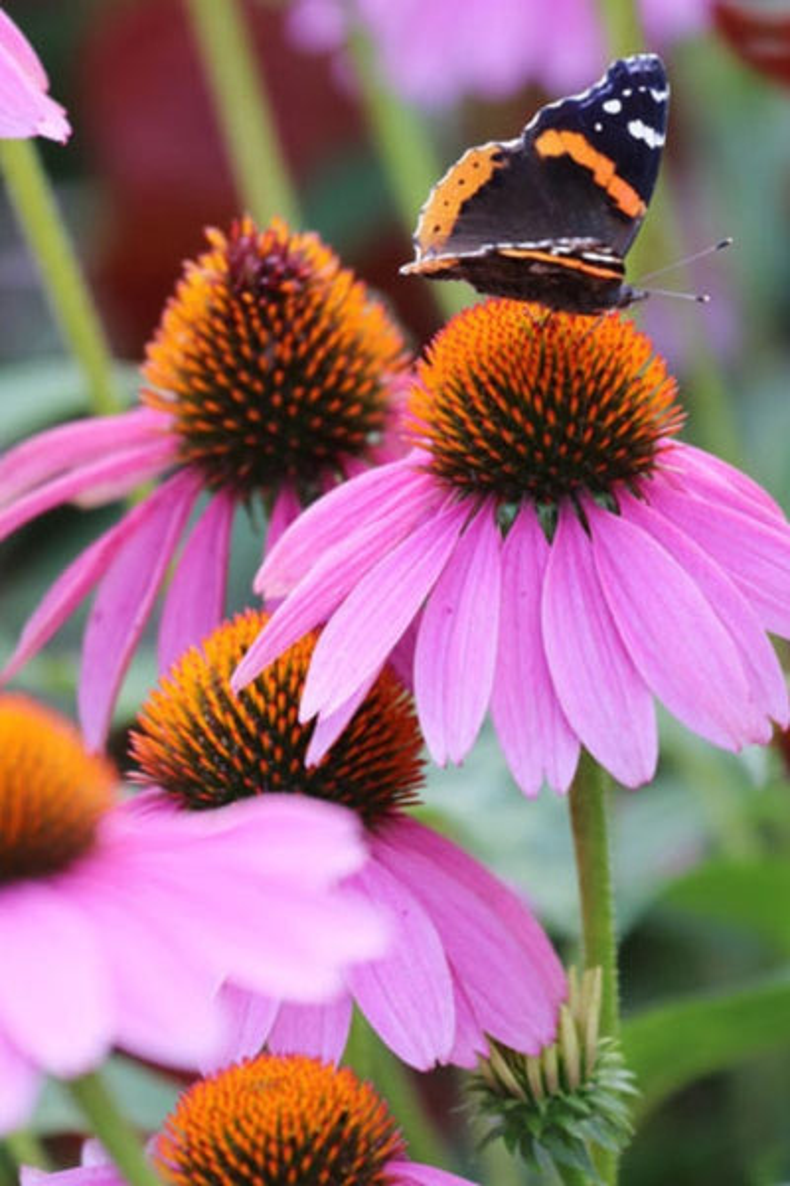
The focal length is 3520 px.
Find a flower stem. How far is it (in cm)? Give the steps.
Location: (595, 898)
Opposite edges: (583, 752), (615, 1179)
Apparent size = sqrt((615 - 583)^2 + (1179 - 752)^2) = 428 px
True size ≈ 5.0 cm
Distance from the camera = focal length * true size / apparent size = 3520 * 5.0 / 428 = 41.1 cm
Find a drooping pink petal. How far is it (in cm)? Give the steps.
Location: (528, 669)
Opposite edges: (516, 516), (536, 793)
Apparent size = sqrt((536 - 516)^2 + (793 - 516)^2) = 278 px
True size ≈ 3.2 cm
Distance from the camera = focal length * true size / apparent size = 3520 * 3.2 / 278 = 40.5 cm
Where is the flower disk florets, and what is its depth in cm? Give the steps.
Location: (271, 732)
Opposite edges: (143, 710), (419, 760)
Apparent size = sqrt((419 - 143)^2 + (760 - 710)^2) = 280 px
True size ≈ 3.4 cm
Distance from the camera = focal length * true size / apparent size = 3520 * 3.4 / 280 = 42.7 cm
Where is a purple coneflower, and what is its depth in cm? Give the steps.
Location: (405, 872)
Opposite edges: (192, 651), (524, 1050)
Apparent size = sqrt((524 - 192)^2 + (1050 - 651)^2) = 519 px
True size ≈ 6.1 cm
Distance from the camera = focal length * true size / apparent size = 3520 * 6.1 / 519 = 41.4 cm
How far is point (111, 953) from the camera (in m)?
0.327
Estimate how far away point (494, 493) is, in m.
0.440
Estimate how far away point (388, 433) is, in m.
0.499
